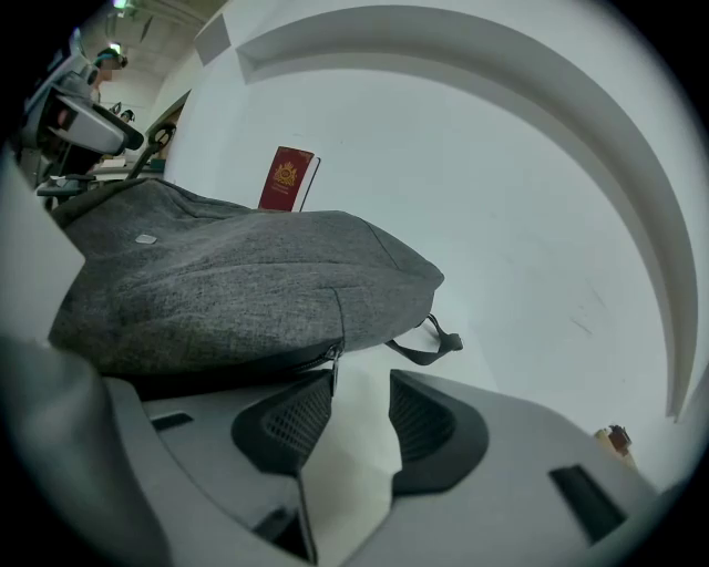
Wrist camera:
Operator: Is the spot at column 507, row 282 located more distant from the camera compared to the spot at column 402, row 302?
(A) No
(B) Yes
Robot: (B)
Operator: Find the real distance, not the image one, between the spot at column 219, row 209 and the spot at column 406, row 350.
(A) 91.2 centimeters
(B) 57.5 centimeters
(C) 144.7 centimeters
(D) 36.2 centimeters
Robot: (D)
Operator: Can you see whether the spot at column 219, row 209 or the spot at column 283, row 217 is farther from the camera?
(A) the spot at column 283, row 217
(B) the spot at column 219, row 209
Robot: (B)
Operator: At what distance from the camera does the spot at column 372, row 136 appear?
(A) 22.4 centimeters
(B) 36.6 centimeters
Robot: (B)
